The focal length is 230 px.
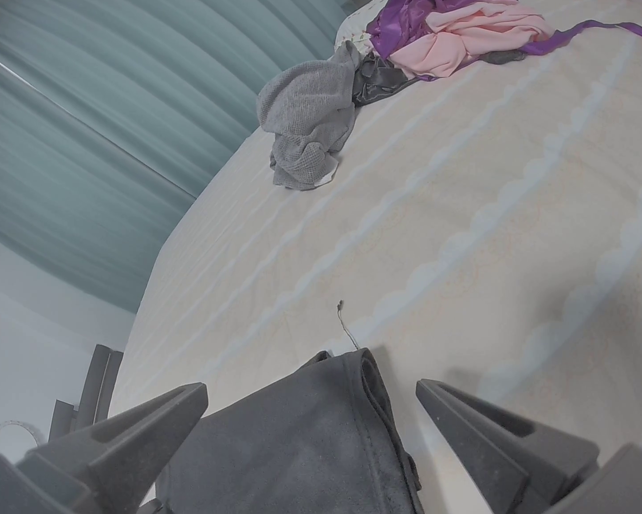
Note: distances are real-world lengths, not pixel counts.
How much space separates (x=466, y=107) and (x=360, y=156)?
0.424 ft

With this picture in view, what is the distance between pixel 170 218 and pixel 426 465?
188.4 cm

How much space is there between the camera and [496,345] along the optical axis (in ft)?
0.317

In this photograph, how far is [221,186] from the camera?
80.2 centimetres

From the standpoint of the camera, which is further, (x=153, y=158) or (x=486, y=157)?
(x=153, y=158)

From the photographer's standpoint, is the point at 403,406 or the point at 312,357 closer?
the point at 403,406

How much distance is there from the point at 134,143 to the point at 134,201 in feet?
1.416

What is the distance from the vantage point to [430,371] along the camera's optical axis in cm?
11.2

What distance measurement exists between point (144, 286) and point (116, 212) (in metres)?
0.798

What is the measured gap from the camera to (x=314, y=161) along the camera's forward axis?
0.873 ft

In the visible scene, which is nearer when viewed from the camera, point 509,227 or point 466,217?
point 509,227

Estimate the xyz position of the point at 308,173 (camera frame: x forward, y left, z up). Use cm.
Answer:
(27.4, 1.5, 10.2)

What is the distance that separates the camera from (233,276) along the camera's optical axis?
325mm

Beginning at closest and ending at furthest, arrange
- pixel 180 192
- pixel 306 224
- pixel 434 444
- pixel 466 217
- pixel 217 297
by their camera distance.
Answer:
pixel 434 444, pixel 466 217, pixel 306 224, pixel 217 297, pixel 180 192

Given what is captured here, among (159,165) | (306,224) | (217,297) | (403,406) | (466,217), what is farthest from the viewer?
(159,165)

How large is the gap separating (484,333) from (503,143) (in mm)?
149

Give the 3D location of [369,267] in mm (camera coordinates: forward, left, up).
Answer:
(176, -38, -8)

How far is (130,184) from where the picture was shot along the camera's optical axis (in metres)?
1.254

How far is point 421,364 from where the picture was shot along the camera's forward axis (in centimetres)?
11.7

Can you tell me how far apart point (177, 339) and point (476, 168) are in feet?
1.608

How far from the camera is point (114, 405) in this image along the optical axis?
0.536 m

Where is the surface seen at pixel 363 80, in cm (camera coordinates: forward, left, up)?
(32.6, -7.3, 29.0)

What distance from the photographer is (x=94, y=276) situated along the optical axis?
1.563 meters
